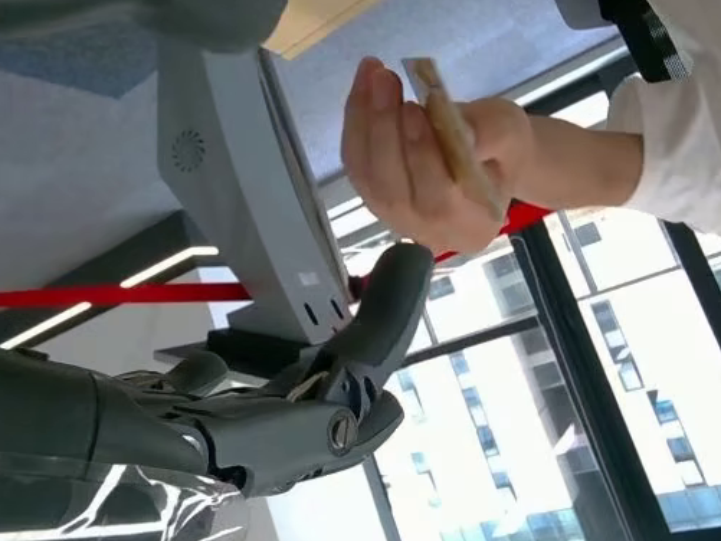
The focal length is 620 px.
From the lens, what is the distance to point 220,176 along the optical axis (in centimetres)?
118.5

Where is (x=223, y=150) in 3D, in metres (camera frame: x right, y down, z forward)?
(-0.267, -0.234, 1.181)

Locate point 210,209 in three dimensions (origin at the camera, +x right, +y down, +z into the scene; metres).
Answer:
(-0.298, -0.122, 1.203)

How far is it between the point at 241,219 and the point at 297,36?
653 millimetres

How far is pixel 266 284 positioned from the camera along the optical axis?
3.747 feet

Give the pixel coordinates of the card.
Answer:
(451,131)

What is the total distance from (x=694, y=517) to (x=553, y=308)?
1.02 m

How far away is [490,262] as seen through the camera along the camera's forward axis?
3.22 m

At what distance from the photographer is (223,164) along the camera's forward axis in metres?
1.18

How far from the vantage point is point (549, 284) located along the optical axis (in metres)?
3.00

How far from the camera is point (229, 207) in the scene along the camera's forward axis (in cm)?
117.9

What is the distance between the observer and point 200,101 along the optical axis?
3.963 feet

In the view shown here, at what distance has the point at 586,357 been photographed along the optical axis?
9.610ft
